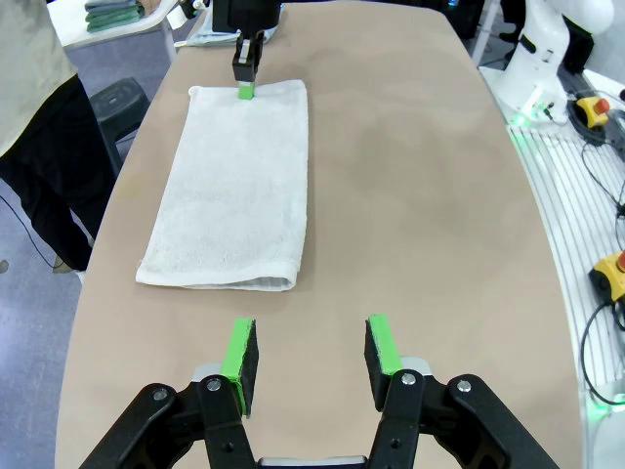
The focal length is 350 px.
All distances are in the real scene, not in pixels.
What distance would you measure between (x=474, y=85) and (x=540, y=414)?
1.801 ft

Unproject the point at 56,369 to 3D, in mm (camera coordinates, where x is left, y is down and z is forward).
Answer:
(1049, 528, 1119)

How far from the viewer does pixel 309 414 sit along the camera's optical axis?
0.31 meters

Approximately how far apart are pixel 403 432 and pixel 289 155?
1.380 ft

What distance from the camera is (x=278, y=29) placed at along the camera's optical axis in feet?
2.12

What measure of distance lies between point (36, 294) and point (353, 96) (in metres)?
1.60

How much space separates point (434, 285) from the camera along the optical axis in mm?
376

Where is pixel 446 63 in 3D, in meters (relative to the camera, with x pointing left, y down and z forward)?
(-0.263, -0.344, 0.595)

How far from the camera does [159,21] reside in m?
0.75

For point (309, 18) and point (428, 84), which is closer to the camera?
point (428, 84)

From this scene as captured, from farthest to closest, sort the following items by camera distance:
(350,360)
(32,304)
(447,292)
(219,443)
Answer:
(32,304) → (447,292) → (350,360) → (219,443)

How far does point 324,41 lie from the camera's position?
0.62 meters

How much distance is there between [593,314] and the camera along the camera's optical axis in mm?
487

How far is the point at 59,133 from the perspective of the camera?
60.3 cm

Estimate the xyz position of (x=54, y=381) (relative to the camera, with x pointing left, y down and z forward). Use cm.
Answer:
(105.2, 57.3, 109.5)

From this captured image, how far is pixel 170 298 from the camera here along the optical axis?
0.36 metres

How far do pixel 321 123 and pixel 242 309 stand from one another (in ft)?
0.95

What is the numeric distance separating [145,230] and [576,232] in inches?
30.07

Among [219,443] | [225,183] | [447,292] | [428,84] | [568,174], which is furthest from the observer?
[568,174]

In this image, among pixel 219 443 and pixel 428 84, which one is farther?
pixel 428 84

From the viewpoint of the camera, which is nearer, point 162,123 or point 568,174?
point 162,123

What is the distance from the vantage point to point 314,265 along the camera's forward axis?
38.8 centimetres

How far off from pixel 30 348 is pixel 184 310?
1405 millimetres
